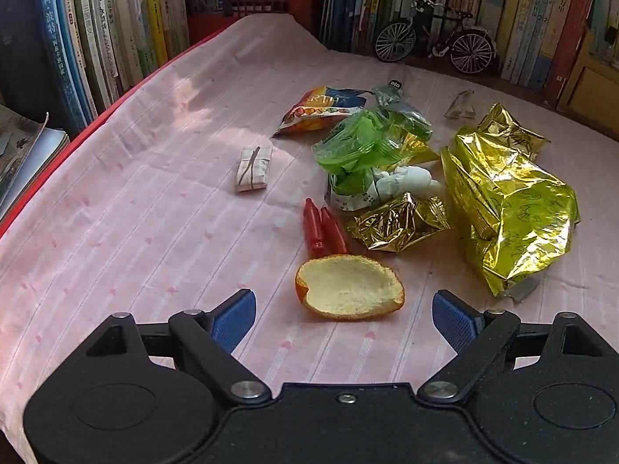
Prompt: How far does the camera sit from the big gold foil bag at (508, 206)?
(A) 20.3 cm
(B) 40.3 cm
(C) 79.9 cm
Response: A

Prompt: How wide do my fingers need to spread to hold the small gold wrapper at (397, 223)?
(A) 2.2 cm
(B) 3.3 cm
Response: B

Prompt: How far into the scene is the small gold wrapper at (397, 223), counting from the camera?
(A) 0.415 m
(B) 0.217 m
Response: B

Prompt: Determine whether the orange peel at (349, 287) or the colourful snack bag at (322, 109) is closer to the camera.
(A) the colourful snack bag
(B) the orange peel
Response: B

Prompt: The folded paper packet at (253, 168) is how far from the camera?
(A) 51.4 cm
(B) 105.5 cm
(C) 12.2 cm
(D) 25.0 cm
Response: D

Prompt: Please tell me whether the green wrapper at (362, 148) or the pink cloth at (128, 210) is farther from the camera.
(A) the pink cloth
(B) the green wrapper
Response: A

